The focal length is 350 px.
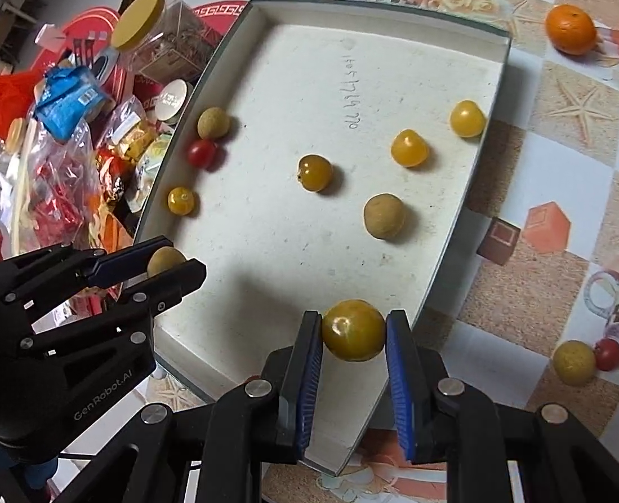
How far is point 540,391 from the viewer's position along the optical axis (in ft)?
0.538

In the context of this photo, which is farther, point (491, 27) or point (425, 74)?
point (425, 74)

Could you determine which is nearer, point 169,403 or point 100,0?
point 169,403

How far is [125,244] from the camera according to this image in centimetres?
42.0

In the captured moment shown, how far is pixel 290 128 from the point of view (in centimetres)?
23.9

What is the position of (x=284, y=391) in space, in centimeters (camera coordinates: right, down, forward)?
(-0.7, 3.4, 7.9)

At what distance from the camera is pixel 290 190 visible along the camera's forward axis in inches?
9.23

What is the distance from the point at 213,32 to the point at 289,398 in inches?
25.04

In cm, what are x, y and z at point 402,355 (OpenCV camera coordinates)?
(2.5, 2.9, 9.1)

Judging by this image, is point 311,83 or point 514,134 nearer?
point 514,134

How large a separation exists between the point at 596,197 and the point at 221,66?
0.292m

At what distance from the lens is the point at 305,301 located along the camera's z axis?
0.224 meters

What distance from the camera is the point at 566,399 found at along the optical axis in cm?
15.6

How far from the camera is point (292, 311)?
0.227 m

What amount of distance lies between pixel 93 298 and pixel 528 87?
0.756 m

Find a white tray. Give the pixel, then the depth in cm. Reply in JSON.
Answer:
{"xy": [443, 179], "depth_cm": 19.6}

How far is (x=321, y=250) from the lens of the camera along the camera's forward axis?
22.2cm

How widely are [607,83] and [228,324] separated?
329 mm

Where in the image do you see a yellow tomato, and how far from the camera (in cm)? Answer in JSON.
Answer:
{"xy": [354, 330], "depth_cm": 11.5}
